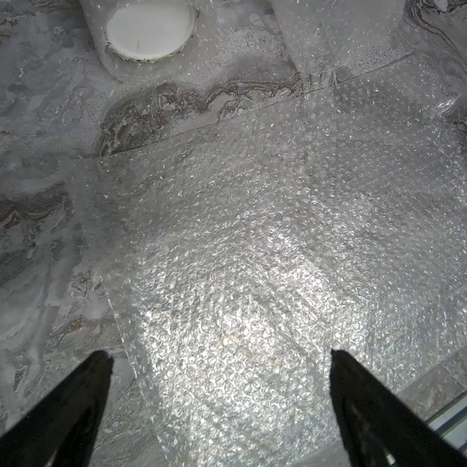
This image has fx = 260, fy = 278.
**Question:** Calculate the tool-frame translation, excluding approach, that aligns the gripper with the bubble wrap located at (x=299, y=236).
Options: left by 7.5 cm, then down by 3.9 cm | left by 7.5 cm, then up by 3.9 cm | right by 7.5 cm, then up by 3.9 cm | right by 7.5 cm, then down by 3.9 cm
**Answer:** right by 7.5 cm, then down by 3.9 cm

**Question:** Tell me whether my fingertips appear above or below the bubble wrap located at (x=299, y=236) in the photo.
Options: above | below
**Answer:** below

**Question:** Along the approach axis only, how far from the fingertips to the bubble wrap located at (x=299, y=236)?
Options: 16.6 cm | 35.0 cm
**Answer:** 16.6 cm

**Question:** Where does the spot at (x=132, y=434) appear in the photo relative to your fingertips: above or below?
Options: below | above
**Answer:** below

